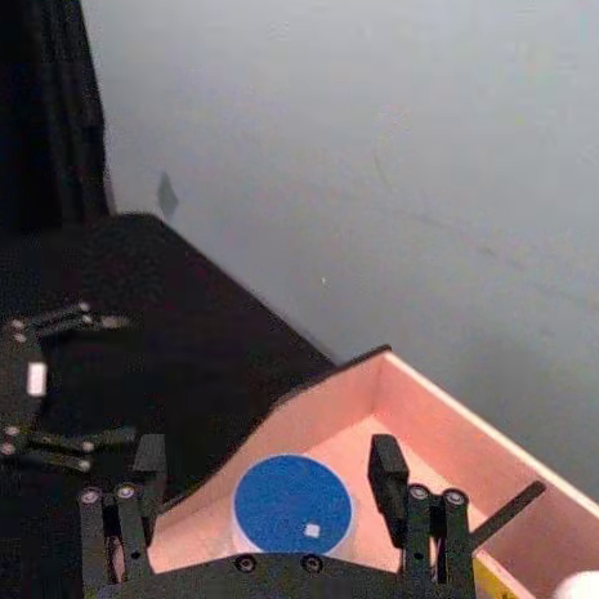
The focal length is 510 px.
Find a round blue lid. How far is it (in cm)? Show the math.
Location: (291, 503)
Endpoints: (234, 502), (350, 505)
Size in pixels = sqrt((350 - 234)^2 + (505 - 502)^2) = 116 px
Actual size: about 5.1 cm
Distance = focal length * actual size / size in pixels = 510 * 5.1 / 116 = 22.4 cm
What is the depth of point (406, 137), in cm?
35.9
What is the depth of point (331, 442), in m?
0.32
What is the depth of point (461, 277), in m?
0.36
